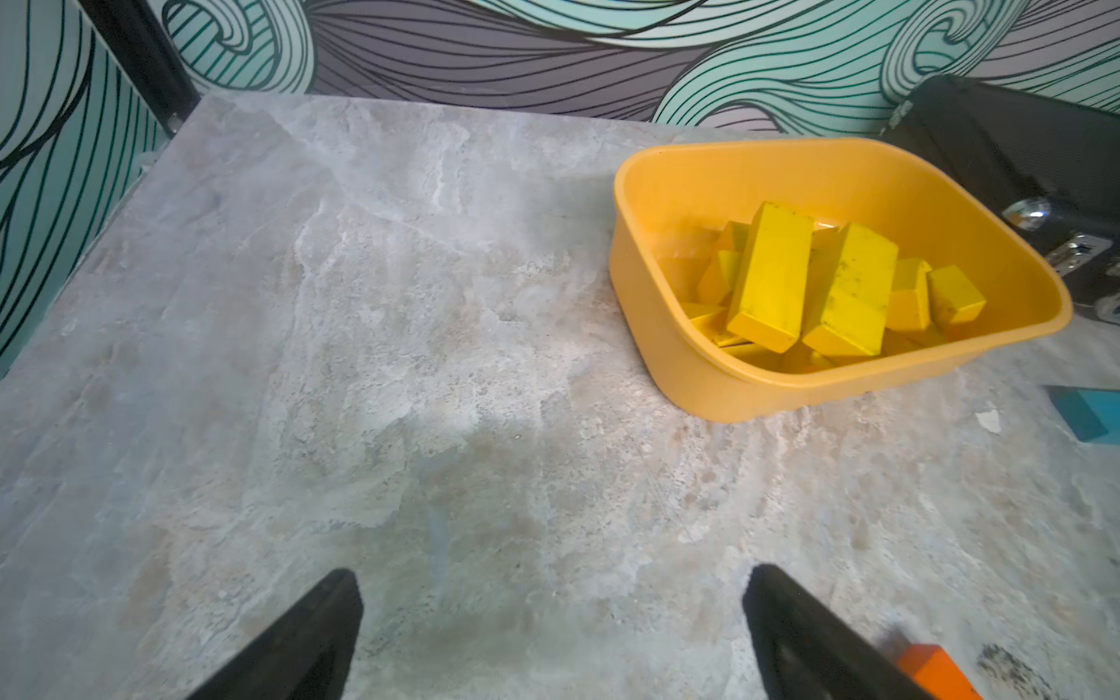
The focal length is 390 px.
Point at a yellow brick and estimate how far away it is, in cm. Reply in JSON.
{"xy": [767, 297], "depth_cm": 18.8}
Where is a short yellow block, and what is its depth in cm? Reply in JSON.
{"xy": [958, 302], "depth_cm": 21.8}
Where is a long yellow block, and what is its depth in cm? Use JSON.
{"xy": [907, 312], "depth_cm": 22.1}
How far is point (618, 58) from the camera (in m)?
0.372
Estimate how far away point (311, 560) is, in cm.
16.3
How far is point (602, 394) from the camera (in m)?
0.220
